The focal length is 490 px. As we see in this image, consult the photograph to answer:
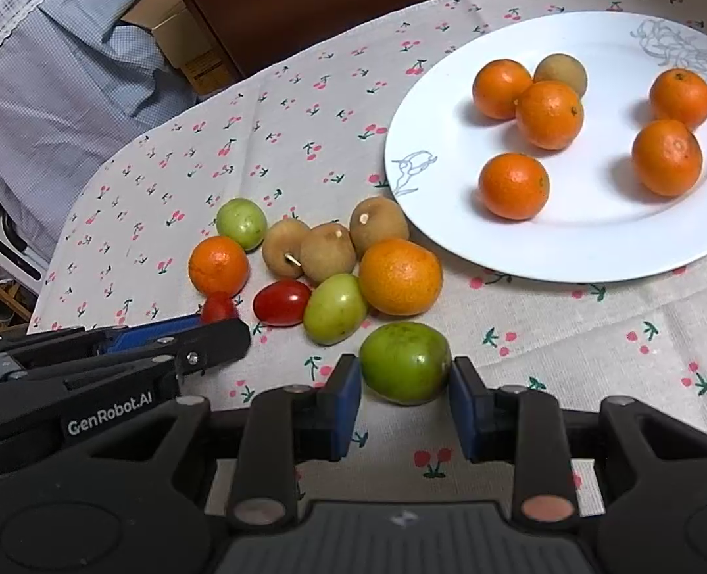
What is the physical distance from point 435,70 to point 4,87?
0.608 m

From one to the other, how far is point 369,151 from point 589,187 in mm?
133

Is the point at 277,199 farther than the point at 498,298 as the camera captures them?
Yes

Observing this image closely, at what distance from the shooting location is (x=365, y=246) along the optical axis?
0.215m

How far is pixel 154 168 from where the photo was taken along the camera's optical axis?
399 millimetres

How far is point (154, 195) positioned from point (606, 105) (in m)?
0.331

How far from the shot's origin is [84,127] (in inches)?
23.23

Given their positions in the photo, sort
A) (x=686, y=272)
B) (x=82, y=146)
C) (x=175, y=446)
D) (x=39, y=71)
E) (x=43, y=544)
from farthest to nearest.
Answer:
1. (x=82, y=146)
2. (x=39, y=71)
3. (x=686, y=272)
4. (x=175, y=446)
5. (x=43, y=544)

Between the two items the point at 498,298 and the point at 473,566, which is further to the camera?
the point at 498,298

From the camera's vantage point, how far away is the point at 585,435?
8.7 cm

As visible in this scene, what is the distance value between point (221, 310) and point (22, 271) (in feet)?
2.665

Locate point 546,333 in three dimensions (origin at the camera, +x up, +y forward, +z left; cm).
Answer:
(-1.8, 17.2, -7.1)

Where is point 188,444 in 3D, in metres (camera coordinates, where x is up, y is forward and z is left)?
(-0.027, 0.078, 0.029)

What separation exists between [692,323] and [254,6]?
17.64 inches

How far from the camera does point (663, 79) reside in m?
0.179

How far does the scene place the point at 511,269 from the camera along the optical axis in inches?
7.12

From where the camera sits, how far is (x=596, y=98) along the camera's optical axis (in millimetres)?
223

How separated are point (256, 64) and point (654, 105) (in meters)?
0.401

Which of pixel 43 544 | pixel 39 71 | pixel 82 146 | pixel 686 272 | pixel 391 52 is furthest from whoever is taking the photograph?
pixel 82 146

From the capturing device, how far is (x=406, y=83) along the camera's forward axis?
308 millimetres

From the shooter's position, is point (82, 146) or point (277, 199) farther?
point (82, 146)

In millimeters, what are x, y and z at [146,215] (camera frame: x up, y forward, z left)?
(53, 357, 163)

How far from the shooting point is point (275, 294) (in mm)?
225
